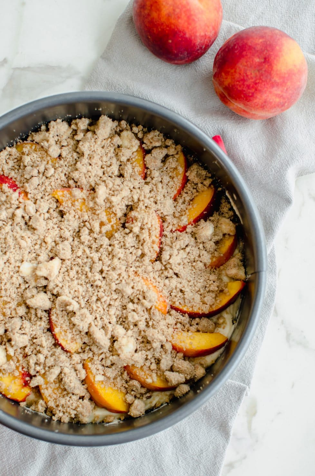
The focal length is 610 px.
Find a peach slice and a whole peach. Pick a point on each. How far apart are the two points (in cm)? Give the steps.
Peach slice: pixel (219, 304), depth ≈ 44.1 cm
Whole peach: pixel (260, 72), depth ≈ 43.8 cm
Gap in the image plane ≈ 16.9 cm
Depth gap = 44.1 - 43.8 = 0.3 cm
Distance = √(gap in the image plane² + depth gap²) = √(16.9² + 0.3²) = 16.9 cm
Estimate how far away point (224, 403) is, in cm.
47.5
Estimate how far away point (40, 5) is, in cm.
47.7
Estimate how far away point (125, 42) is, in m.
0.47
